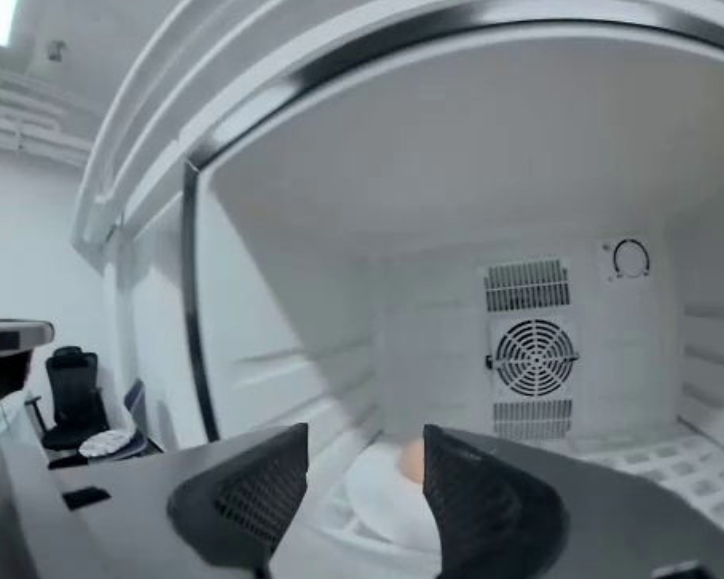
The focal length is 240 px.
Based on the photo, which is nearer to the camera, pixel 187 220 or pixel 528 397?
pixel 187 220

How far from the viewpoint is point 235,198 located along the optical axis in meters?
0.127

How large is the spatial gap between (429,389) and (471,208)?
0.650 feet

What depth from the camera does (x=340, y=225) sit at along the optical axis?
0.622 ft

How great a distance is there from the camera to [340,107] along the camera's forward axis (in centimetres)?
8.5

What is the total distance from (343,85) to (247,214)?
0.093 meters

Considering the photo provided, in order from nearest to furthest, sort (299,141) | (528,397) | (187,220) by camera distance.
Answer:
(299,141) < (187,220) < (528,397)

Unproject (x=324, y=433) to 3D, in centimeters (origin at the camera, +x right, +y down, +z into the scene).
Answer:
(-3.1, 11.6, 17.5)

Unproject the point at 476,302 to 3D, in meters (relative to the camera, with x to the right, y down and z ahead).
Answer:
(0.122, 0.013, 0.242)

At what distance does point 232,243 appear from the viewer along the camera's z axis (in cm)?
13.0

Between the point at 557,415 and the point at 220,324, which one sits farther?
the point at 557,415

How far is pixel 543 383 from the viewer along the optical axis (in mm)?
202

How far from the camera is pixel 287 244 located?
0.169m

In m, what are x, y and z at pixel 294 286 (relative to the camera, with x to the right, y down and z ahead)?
(-0.049, -0.003, 0.172)

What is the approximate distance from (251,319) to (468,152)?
152mm

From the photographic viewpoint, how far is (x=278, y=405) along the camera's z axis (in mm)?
141

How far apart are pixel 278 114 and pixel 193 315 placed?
109 millimetres

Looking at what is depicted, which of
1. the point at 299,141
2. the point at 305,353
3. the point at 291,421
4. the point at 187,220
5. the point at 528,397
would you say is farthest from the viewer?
the point at 528,397

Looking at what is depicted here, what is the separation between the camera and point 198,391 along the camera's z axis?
11.7 cm

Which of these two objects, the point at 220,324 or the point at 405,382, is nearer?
the point at 220,324

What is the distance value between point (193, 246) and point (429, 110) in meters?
0.134

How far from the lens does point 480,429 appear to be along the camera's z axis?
228mm

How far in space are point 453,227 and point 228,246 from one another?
0.191m
